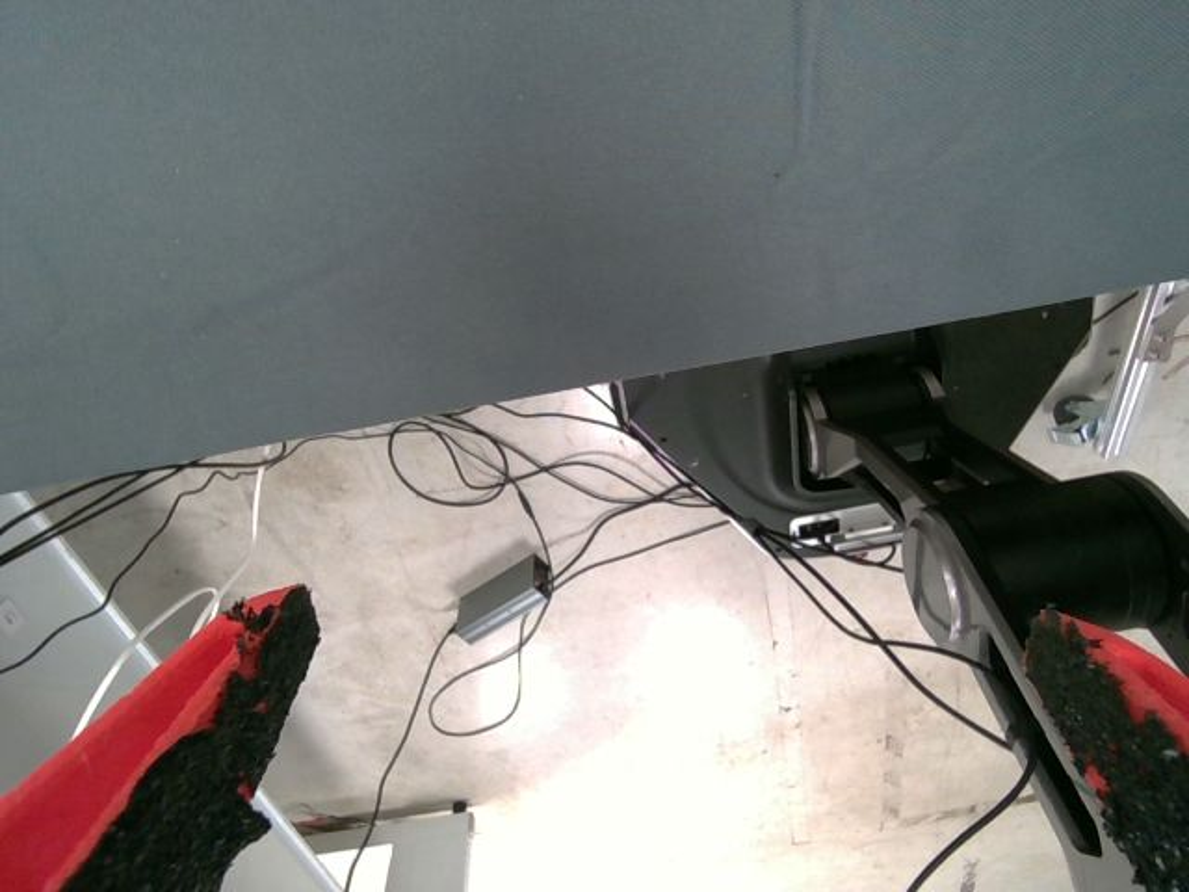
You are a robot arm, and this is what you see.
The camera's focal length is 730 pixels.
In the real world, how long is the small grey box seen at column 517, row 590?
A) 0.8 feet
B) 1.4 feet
A)
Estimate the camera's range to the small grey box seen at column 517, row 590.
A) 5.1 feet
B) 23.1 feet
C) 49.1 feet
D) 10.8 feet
A)
